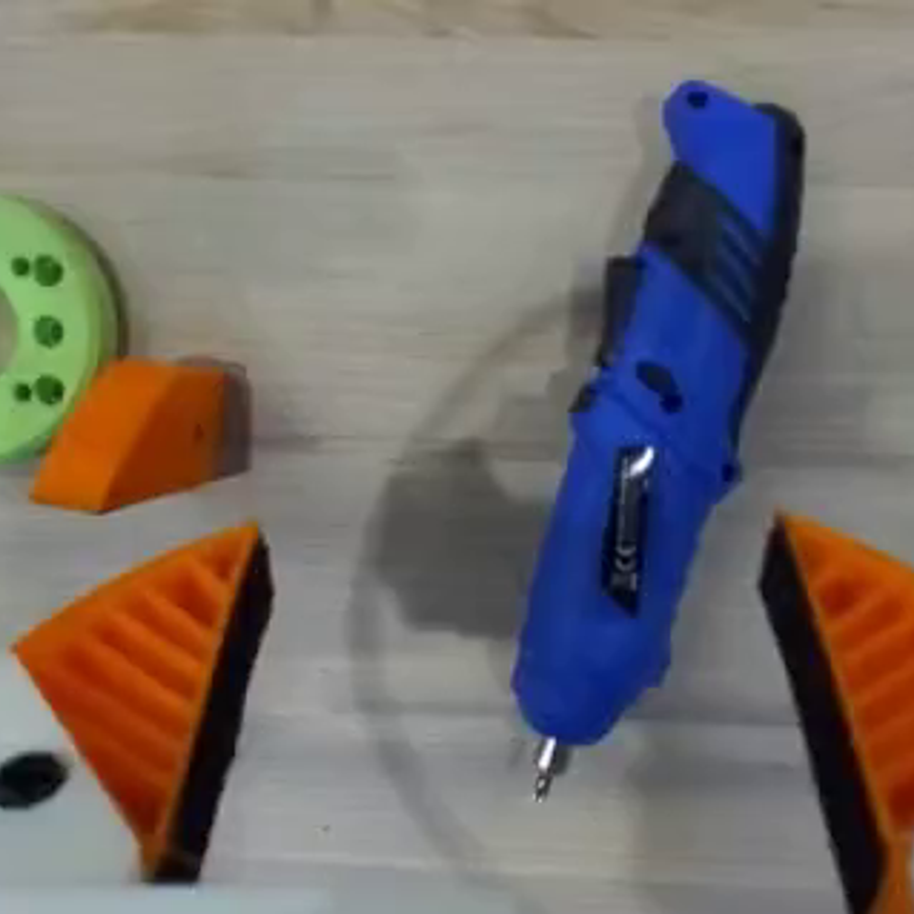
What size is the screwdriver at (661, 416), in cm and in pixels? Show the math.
True size ~ 20.0 cm
Edge pixels: (572, 747), (746, 102)
Size in pixels = sqrt((746 - 572)**2 + (747 - 102)**2) = 668 px
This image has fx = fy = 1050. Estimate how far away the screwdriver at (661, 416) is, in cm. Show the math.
Distance from the camera = focal length * true size / size in pixels = 1050 * 20.0 / 668 = 31.4 cm
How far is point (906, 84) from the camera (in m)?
0.335
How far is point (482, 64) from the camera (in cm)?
34.2
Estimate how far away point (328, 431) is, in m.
0.356
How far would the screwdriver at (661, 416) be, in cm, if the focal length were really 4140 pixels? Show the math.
Distance from the camera = focal length * true size / size in pixels = 4140 * 20.0 / 668 = 124.0 cm
